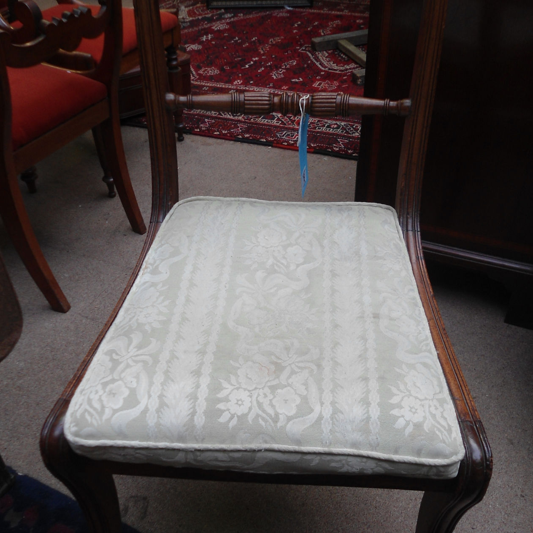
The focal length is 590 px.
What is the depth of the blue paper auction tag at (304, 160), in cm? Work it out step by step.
Edges: (303, 112), (302, 197)
True size ≈ 14.5 cm
Size in pixels = √((303 − 302)² + (197 − 112)²) = 85 px
Distance from the camera = focal length × true size ÷ size in pixels = 590 × 14.5 ÷ 85 = 100.6 cm
